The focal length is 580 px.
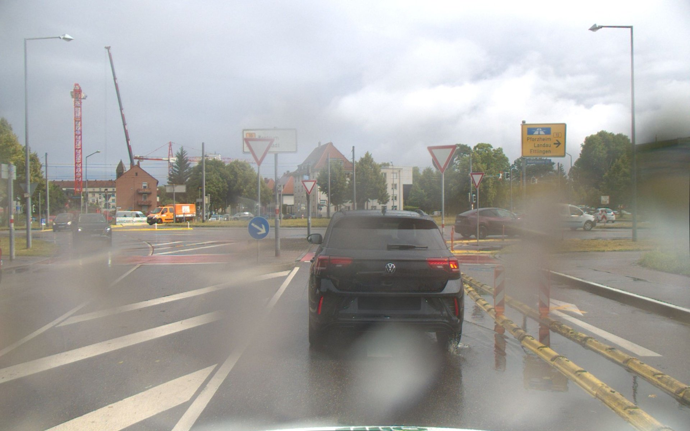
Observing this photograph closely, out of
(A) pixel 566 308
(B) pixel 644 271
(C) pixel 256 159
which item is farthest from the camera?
(C) pixel 256 159

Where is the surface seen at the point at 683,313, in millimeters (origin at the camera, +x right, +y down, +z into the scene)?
(5134, 1486, 8954)

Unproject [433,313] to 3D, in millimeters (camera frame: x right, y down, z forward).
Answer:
(877, 1017, 6105)

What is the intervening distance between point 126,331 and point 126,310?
2025 mm

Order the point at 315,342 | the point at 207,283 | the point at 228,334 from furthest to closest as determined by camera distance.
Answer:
the point at 207,283 → the point at 228,334 → the point at 315,342

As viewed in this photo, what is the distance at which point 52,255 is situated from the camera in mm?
24159

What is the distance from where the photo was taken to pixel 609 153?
19.1 meters

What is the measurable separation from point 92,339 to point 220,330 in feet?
5.05

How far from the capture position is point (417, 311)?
6172mm

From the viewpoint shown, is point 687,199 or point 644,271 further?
point 687,199

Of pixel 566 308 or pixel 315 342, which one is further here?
pixel 566 308

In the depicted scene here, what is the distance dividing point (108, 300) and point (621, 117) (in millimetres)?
16731

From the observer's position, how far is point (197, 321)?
8.12 m

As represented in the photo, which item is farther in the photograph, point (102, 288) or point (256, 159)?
point (256, 159)

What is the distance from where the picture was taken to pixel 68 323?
845 centimetres

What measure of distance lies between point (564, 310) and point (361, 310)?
457 centimetres

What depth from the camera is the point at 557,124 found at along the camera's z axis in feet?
64.7

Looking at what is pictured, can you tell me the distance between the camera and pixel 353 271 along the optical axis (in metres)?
6.07

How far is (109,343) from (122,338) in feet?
1.48

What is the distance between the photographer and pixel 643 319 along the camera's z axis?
863 centimetres

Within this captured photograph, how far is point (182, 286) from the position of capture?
12.2m

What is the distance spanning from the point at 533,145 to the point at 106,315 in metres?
15.2

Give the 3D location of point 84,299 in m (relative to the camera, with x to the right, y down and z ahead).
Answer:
(-4.98, 1.56, 10.85)
